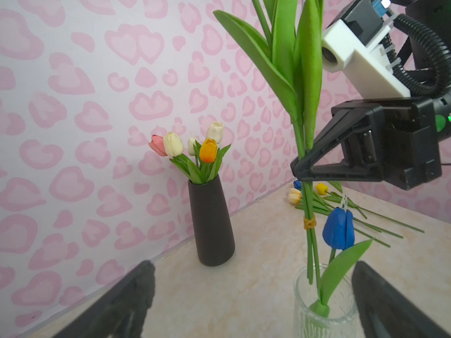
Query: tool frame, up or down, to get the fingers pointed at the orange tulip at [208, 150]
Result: down
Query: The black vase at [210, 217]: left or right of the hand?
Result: left
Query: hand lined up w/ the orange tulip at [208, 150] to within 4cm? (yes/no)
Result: No
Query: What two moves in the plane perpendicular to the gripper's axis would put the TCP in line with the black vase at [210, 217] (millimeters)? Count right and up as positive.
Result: -86, -237
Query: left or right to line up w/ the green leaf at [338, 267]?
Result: right
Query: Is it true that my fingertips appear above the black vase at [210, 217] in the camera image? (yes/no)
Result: No
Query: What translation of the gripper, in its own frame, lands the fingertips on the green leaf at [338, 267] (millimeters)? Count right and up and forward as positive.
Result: 91, -100, 75
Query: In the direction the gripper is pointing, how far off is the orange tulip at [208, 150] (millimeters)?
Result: 273
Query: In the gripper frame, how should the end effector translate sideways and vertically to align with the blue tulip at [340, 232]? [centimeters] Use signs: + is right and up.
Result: 9.9, -8.0
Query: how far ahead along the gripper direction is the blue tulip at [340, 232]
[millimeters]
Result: 99
